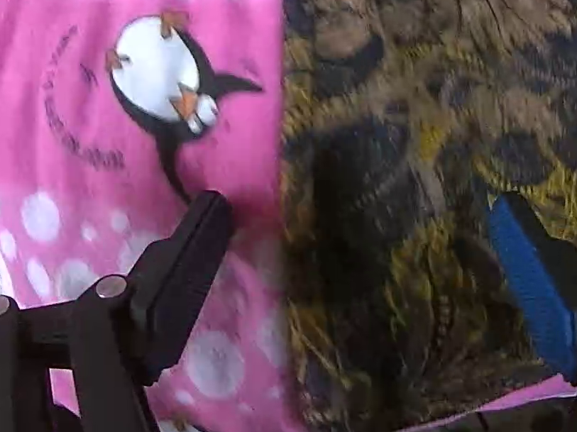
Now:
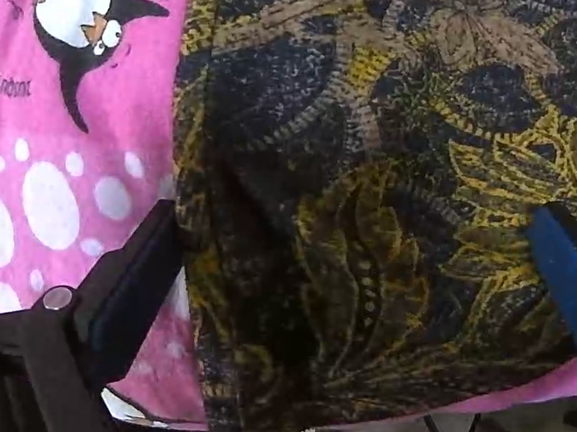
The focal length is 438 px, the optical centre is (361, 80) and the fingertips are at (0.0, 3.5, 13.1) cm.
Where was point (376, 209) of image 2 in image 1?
[442, 253]
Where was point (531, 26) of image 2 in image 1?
[541, 95]
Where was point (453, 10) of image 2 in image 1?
[486, 87]
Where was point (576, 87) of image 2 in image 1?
[576, 145]
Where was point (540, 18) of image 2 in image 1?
[547, 87]
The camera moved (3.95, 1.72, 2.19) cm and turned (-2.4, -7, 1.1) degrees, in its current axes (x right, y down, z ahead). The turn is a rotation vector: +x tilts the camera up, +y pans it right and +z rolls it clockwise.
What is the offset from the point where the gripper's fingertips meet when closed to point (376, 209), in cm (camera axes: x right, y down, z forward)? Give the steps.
In image 1: (442, 253)
Lens distortion: significant, but it mostly cancels in the depth
With the camera's turn undone = (442, 253) rotated by (2.4, 7, -1.1) degrees = (500, 235)
Shift in x = 500 - 376 = 124 px
Pixels from centre = 500 - 361 = 139 px
Depth = (focal length · move right - pixels from centre · move ahead) / shift = (438 · 3.95 - 139 · 2.19) / 124 = (1730.1 - 304.41) / 124 = 1425.69 / 124 = 11.5 cm
Right of the camera = (x - centre x) · depth / focal length = (376 - 361) · 11.5 / 438 = 0.4 cm
Down from the camera = (y - centre y) · depth / focal length = (209 - 80) · 11.5 / 438 = 3.4 cm
Offset = (right, down, depth) - fingertips = (0.4, 3.4, 11.5) - (0.0, 3.5, 13.1) = (0.4, -0.1, -1.6) cm
Between the fingers? yes
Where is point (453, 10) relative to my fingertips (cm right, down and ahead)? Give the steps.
In image 1: (486, 87)
Lens distortion: small
With the camera's turn undone = (486, 87) rotated by (2.4, 7, -1.1) degrees = (546, 65)
Shift in x = 546 - 453 = 93 px
Pixels from centre = 546 - 361 = 185 px
Depth = (focal length · move right - pixels from centre · move ahead) / shift = (438 · 3.95 - 185 · 2.19) / 93 = (1730.1 - 405.15) / 93 = 1324.95 / 93 = 14.2 cm
Right of the camera = (x - centre x) · depth / focal length = (453 - 361) · 14.2 / 438 = 3.0 cm
Down from the camera = (y - centre y) · depth / focal length = (10 - 80) · 14.2 / 438 = -2.3 cm
Offset = (right, down, depth) - fingertips = (3.0, -2.3, 14.2) - (0.0, 3.5, 13.1) = (3.0, -5.8, 1.1) cm
Between the fingers? no
